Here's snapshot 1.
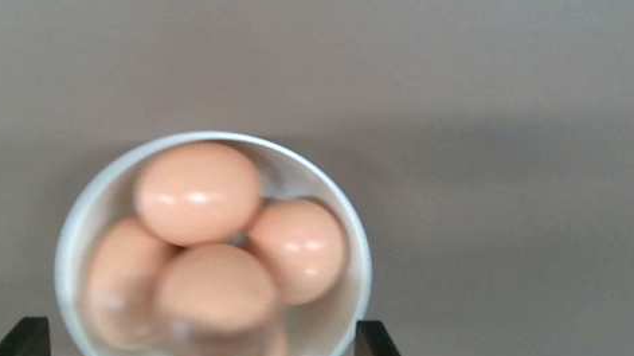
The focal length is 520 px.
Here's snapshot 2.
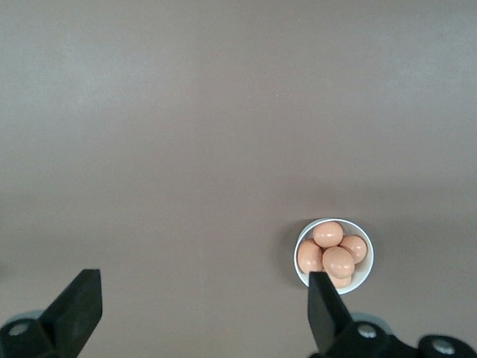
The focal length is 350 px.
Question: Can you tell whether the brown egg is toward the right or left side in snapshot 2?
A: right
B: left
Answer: A

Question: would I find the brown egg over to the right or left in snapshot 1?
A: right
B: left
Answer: B

